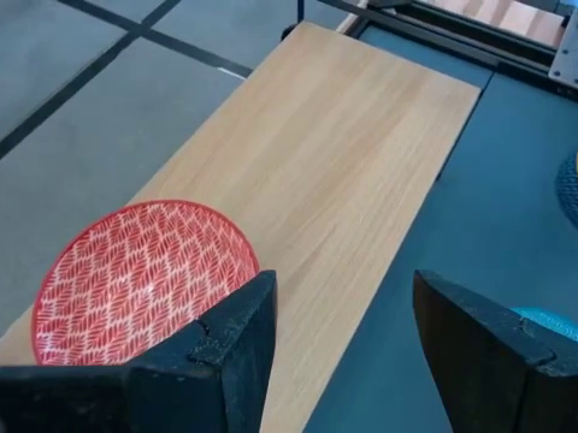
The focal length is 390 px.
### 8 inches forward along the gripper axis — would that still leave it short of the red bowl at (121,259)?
no

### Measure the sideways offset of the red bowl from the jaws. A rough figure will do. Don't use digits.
left: five inches

